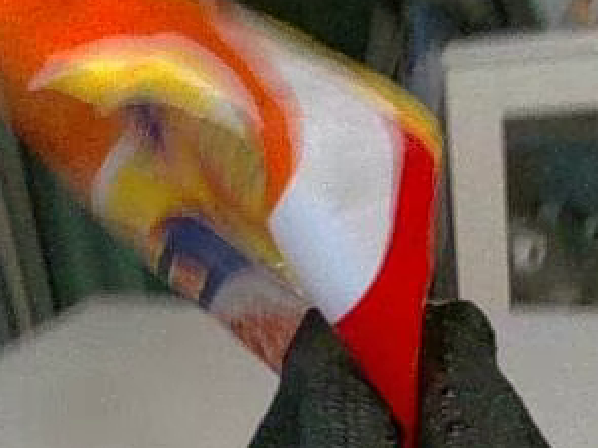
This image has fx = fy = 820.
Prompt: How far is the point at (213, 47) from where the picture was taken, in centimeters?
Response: 9.7 centimeters

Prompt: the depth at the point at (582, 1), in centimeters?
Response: 107.3 centimeters

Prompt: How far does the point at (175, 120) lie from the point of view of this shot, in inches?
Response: 4.1 inches

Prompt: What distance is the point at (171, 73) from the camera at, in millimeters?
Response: 97 millimeters

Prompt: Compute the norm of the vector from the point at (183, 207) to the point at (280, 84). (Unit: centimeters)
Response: 4.1 centimeters

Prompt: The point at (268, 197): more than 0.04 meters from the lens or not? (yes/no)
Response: yes

